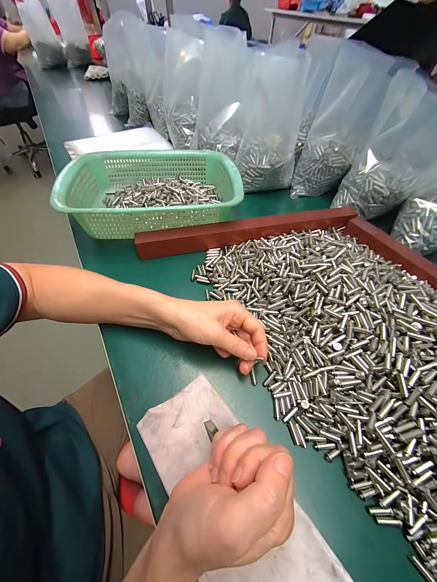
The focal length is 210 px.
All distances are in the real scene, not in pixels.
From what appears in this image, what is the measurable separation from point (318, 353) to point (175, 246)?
0.26 meters

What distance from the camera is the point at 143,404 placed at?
0.24 m

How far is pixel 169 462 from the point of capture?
206mm

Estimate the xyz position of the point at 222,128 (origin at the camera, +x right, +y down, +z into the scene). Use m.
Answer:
(0.008, -0.368, 0.485)

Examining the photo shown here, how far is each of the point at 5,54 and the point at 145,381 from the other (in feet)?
8.21

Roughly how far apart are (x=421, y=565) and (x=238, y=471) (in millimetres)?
176

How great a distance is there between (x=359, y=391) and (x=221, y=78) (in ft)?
2.11

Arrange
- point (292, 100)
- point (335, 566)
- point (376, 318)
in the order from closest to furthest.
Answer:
point (335, 566)
point (376, 318)
point (292, 100)

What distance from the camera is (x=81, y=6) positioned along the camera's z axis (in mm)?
1147

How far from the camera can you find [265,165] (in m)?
0.43

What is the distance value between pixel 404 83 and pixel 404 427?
1.547 ft

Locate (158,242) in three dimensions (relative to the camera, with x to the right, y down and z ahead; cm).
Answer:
(-9.6, -7.8, 34.3)

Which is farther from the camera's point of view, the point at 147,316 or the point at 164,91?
the point at 164,91

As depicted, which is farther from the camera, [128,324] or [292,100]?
[292,100]

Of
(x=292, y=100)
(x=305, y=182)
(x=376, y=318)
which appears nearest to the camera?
(x=376, y=318)

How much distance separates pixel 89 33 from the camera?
1.23 meters

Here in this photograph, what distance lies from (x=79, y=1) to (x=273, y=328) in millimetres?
1964

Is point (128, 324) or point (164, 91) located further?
point (164, 91)

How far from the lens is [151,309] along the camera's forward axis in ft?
0.79

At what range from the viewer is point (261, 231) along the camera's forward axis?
1.261 ft

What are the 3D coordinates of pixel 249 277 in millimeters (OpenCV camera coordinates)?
(47, -21, 329)

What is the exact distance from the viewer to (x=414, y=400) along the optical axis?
20.2 centimetres

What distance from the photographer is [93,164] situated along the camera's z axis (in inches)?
16.78
